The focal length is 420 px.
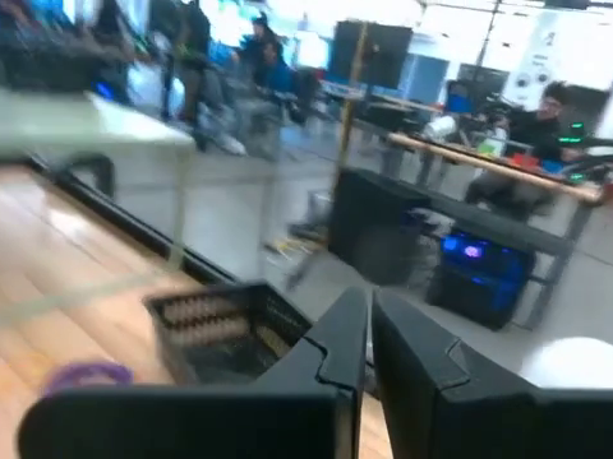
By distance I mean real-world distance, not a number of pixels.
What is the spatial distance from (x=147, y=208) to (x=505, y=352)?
231.9 centimetres

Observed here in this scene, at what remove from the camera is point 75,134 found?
34.9 centimetres

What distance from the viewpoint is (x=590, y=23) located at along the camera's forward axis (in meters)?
2.748

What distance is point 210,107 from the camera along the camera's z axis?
403.1 centimetres

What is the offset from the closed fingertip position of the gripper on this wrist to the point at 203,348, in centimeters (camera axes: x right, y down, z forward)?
(-10.7, 8.4, 25.7)

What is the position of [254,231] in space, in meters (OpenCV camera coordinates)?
(-0.343, 0.014, 2.841)

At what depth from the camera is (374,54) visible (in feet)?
9.294

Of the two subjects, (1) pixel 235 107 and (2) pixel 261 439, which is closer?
(2) pixel 261 439

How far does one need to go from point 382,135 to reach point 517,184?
3.450ft

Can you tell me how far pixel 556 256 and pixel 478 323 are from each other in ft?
1.819

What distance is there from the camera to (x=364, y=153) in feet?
10.543

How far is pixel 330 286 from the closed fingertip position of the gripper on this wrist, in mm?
2207

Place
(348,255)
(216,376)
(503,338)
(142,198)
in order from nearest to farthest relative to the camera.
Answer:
(216,376)
(503,338)
(348,255)
(142,198)

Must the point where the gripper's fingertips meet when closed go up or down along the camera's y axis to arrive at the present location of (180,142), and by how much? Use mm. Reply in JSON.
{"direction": "up", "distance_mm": 107}

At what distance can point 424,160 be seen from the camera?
10.074 ft

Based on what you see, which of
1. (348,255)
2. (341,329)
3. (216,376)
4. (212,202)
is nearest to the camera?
(341,329)

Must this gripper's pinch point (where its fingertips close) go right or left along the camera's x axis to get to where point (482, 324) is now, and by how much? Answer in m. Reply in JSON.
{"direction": "right", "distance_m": 0.957}

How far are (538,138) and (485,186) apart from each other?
0.441 metres

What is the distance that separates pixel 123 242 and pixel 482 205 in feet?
8.379

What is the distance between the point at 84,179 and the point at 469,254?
2.045 meters

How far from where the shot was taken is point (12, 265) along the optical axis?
16.95 inches

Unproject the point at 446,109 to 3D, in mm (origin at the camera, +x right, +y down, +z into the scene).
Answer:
(926, -798, 2689)

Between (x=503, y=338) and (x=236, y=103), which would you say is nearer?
(x=503, y=338)

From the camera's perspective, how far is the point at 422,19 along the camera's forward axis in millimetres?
3036

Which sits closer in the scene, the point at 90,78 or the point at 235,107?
the point at 90,78

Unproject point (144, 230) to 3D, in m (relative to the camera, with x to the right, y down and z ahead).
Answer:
(-0.198, 0.001, 0.525)

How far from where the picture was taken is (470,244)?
7.391 ft
